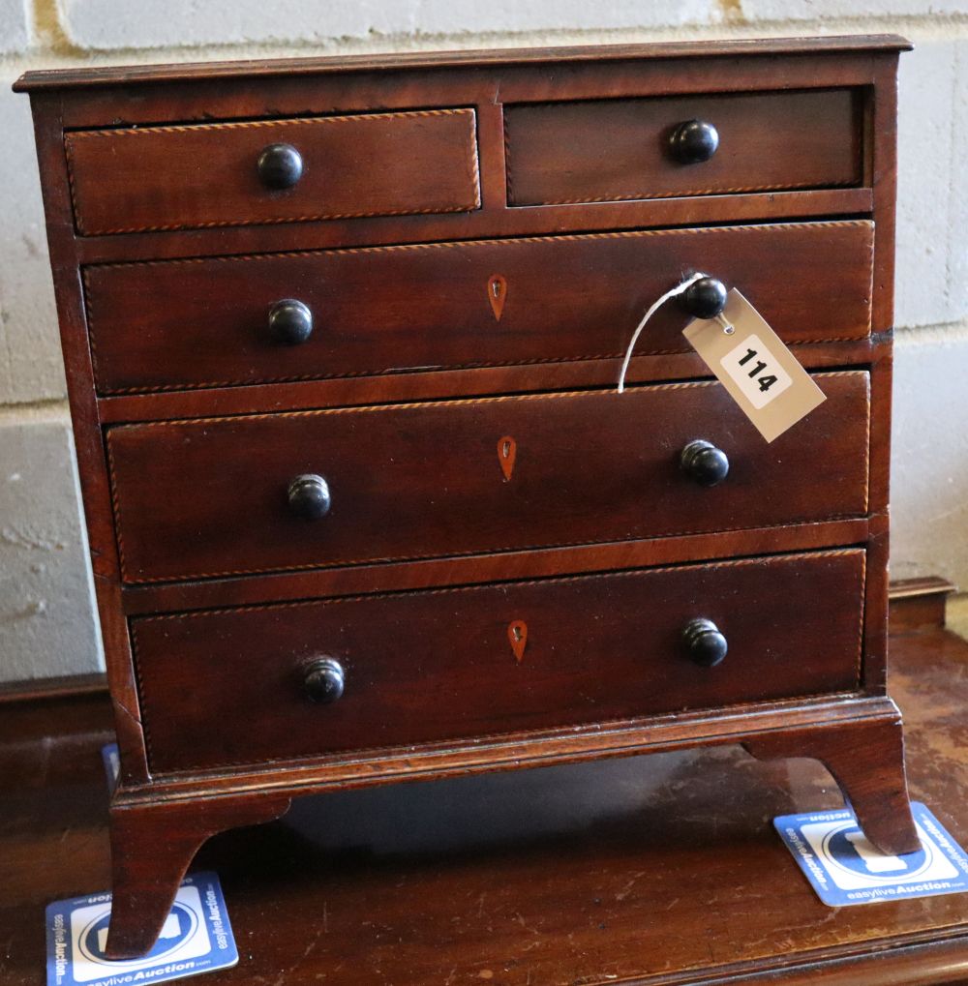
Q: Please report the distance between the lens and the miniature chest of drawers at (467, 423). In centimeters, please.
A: around 87.5 cm
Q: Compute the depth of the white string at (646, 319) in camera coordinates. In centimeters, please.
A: around 86.5 cm
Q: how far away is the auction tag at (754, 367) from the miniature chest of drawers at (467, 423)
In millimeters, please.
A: around 143 mm
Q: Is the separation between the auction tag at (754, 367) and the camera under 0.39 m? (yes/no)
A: no
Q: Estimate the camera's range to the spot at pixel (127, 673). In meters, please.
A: around 0.879 m
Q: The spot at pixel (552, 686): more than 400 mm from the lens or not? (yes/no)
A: yes
